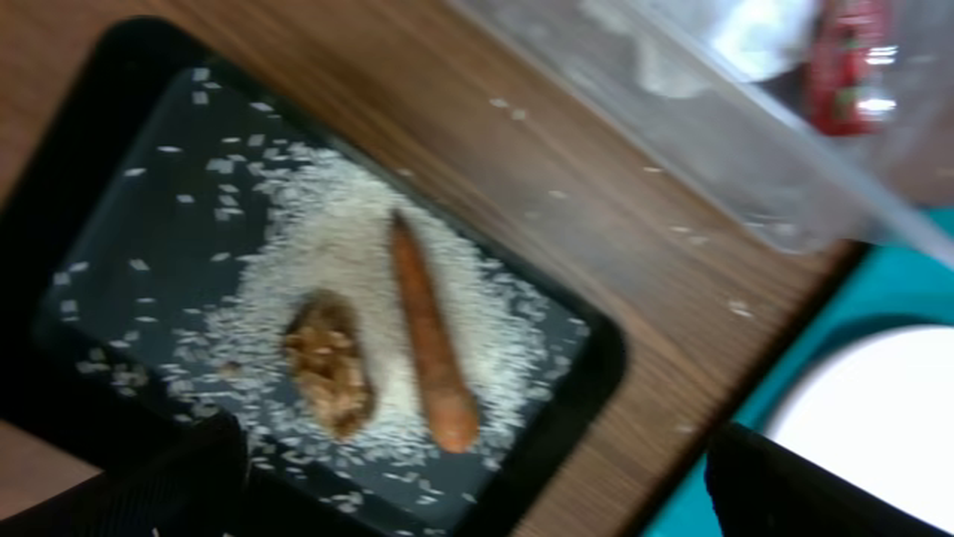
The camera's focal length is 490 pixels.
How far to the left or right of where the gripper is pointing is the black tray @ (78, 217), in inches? Left by 7.5 in
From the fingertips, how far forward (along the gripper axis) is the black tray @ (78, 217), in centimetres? About 14.6 cm
